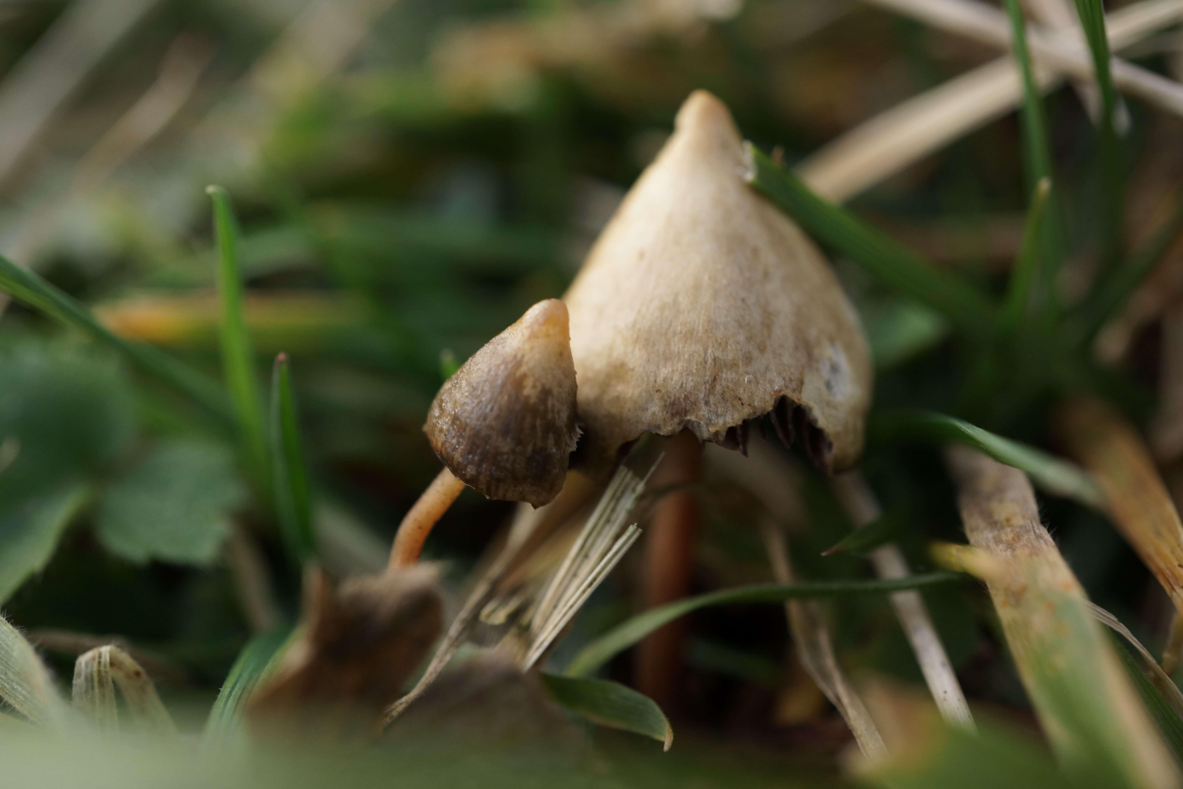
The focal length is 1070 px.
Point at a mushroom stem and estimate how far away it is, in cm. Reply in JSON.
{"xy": [668, 568], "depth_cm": 5.3}
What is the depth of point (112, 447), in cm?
5.5
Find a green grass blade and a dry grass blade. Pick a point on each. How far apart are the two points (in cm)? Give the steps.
Green grass blade: pixel (730, 597), depth ~ 4.6 cm
Dry grass blade: pixel (560, 589), depth ~ 4.7 cm
Difference in the image plane ~ 0.7 cm
Depth difference = 4.7 - 4.6 = 0.1 cm
Distance = sqrt(difference in the image plane**2 + depth difference**2) = sqrt(0.7**2 + 0.1**2) = 0.7 cm
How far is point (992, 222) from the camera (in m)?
0.071
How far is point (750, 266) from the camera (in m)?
0.045
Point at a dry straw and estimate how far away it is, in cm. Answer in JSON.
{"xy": [104, 685], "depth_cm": 4.2}
